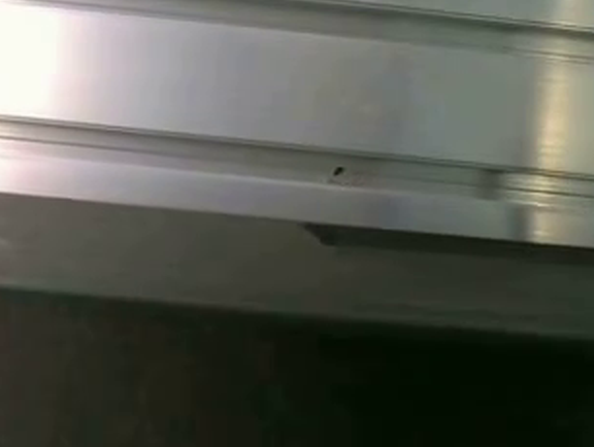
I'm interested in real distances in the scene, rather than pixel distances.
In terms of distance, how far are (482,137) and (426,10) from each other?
0.04 meters

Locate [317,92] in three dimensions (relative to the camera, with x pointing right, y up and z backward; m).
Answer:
(0.006, 0.037, -0.217)

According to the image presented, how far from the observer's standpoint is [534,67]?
21.8 centimetres

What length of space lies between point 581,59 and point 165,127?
4.69 inches

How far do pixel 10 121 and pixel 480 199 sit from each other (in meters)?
0.14

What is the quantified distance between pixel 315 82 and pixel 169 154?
46 millimetres

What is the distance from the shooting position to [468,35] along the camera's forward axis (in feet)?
0.71

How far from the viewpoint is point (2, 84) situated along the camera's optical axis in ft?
0.70

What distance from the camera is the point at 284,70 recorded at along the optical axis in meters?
0.21

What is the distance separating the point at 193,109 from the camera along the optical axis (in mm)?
216

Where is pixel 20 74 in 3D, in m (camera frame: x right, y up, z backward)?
(-0.077, 0.041, -0.212)

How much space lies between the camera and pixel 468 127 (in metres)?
0.22

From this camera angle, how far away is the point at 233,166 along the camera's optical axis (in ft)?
0.72

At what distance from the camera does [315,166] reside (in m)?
0.22

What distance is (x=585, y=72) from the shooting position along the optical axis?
0.717 feet

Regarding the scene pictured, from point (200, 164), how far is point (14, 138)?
0.05m

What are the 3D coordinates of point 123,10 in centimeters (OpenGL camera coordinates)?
(-4.8, 5.9, -21.0)

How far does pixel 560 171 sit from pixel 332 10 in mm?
80
